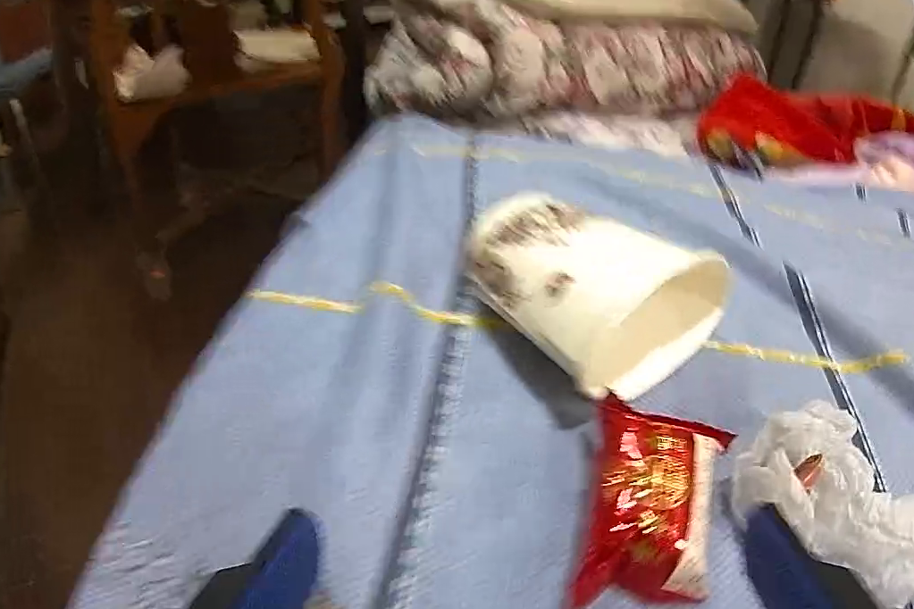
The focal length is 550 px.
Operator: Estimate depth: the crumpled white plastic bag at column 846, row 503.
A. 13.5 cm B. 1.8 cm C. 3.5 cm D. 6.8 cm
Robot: A. 13.5 cm
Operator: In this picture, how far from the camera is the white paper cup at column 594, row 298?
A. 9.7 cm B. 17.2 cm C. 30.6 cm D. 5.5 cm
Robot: B. 17.2 cm
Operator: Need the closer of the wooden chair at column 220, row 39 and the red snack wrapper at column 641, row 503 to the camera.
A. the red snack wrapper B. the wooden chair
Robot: A. the red snack wrapper
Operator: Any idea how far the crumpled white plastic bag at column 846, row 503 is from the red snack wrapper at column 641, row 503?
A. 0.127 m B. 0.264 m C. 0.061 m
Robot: C. 0.061 m
